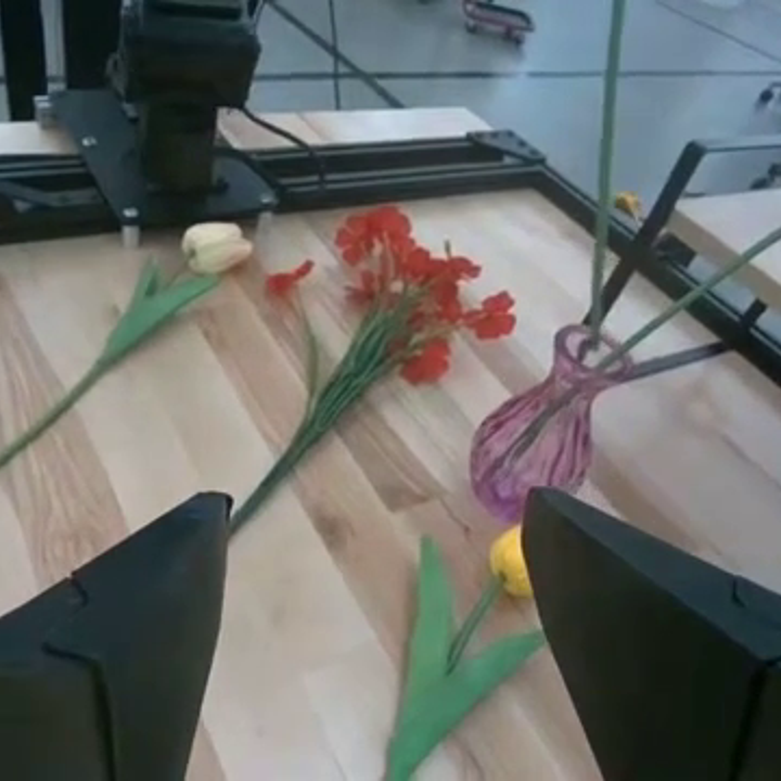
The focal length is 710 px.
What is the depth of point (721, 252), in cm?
35.2
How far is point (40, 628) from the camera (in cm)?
6.4
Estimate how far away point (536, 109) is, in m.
3.29
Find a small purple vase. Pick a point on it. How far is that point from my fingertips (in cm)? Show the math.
Where the fingertips would meet: pixel (378, 513), depth ≈ 10.9 cm
Small purple vase: pixel (552, 465), depth ≈ 37.2 cm
Ahead = object depth − fingertip depth = 37.2 − 10.9 = 26.3 cm
Right of the fingertips ≈ 11.7 cm
Down from the fingertips ≈ 1.9 cm
Total distance = √(ahead² + right² + down²) = √(26.3² + 11.7² + 1.9²) = 28.8 cm
